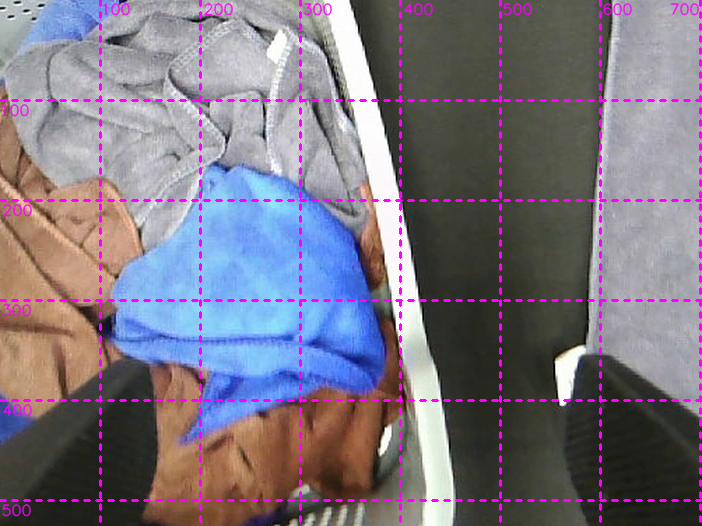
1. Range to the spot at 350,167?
Roughly 39.0cm.
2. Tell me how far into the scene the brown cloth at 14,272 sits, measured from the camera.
Roughly 38.6cm.
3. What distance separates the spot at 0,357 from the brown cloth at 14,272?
Roughly 4.7cm.
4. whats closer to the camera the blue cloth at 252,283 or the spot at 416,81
The blue cloth at 252,283.
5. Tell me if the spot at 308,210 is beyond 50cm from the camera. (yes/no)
No.
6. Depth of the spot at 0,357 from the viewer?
Roughly 37.4cm.
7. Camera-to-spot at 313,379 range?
Roughly 37.3cm.
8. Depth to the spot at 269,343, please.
Roughly 37.0cm.
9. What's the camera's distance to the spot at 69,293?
Roughly 39.9cm.
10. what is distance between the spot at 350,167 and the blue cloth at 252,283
Roughly 8.5cm.
